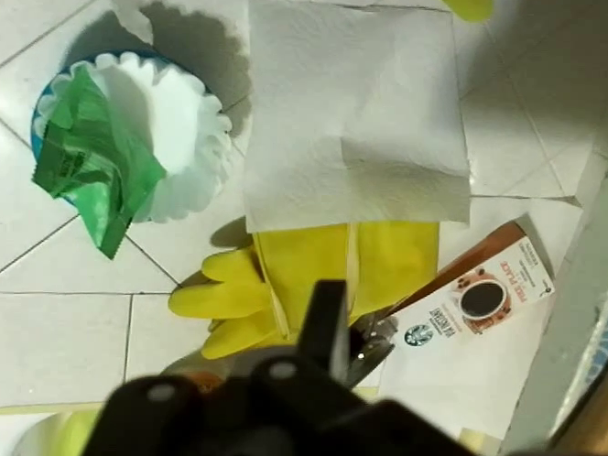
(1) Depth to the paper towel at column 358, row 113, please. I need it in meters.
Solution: 0.531 m
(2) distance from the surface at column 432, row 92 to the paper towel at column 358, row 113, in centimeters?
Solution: 6.5 cm
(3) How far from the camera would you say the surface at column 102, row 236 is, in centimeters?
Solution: 44.4 cm
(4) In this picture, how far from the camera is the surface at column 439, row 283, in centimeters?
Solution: 61.6 cm
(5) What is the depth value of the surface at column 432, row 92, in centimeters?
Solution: 54.0 cm
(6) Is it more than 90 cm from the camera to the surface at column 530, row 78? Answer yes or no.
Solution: no
